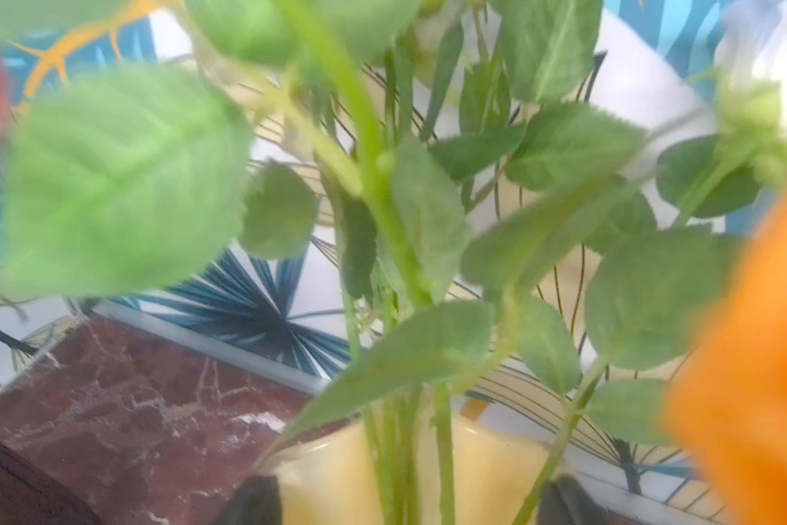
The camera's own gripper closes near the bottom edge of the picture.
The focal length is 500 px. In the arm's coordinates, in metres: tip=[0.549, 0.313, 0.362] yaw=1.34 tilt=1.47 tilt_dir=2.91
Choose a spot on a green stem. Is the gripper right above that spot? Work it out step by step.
Green stem: pixel (599, 367)
Where the gripper would land: below the image
Gap right in the image ≈ 0.073 m
Gap up in the image ≈ 0.085 m
Image right, in the arm's axes = (cos(yaw), sin(yaw)) = (cos(1.34), sin(1.34)) = (0.229, 0.973)
Image up, in the arm's axes = (-sin(yaw), cos(yaw)) = (-0.973, 0.229)
Move = gap right * image right + gap up * image up = 0.073 * (0.229, 0.973) + 0.085 * (-0.973, 0.229) = (-0.066, 0.090) m
Target = tip + move = (0.549, 0.313) + (-0.066, 0.090) = (0.483, 0.403) m
Length of the move = sqrt((-0.066)^2 + 0.090^2) = 0.112 m
Lined up (within 0.02 m)? 0.112 >= 0.02, so no
